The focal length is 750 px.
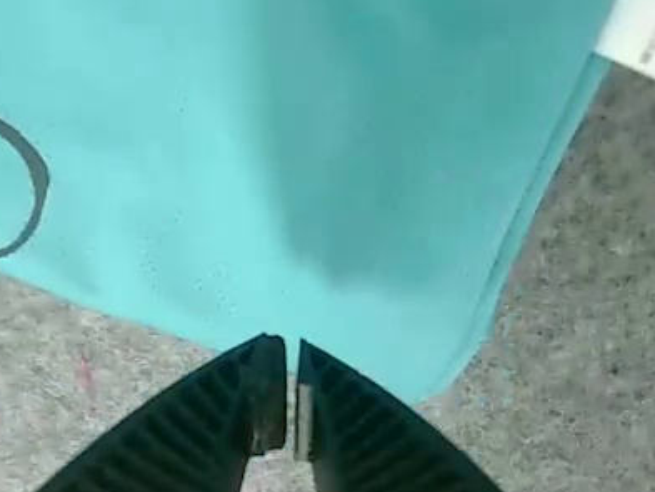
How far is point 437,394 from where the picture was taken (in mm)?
200

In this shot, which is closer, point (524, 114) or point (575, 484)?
point (524, 114)

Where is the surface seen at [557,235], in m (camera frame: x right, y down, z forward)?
(0.054, -0.002, 0.175)

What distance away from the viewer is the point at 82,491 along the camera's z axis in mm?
92

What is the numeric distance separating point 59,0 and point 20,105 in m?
0.03

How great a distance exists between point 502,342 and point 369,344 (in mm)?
35

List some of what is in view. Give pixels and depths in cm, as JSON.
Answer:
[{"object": "teal shirt", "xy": [257, 87], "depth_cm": 15.4}]

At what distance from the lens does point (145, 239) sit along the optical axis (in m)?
0.17

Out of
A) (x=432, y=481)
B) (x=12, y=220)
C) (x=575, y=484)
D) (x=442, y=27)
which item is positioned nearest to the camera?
(x=432, y=481)

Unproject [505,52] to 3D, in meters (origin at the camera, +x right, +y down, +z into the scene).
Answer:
(0.035, -0.038, 0.149)

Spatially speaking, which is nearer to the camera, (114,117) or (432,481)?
(432,481)

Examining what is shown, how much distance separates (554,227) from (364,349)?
0.177ft

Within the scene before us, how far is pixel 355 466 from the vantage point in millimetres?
101

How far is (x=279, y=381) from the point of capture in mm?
124

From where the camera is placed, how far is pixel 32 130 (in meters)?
0.16

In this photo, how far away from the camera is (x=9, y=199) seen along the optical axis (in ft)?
0.56

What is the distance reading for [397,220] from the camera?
170 mm
